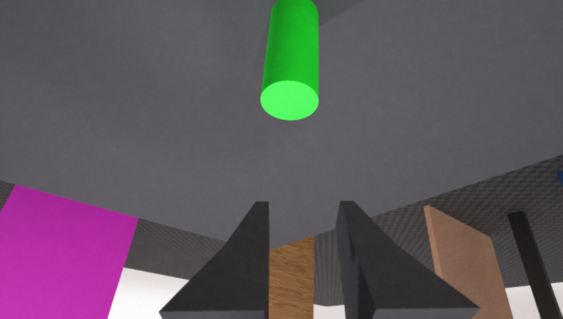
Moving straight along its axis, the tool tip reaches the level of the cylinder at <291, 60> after 11 centimetres.
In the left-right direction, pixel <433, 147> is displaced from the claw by 18 centimetres to the right.
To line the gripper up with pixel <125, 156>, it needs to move 23 centimetres to the left.
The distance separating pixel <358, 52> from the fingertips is 20 centimetres.
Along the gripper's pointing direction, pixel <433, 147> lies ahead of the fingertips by 23 centimetres.
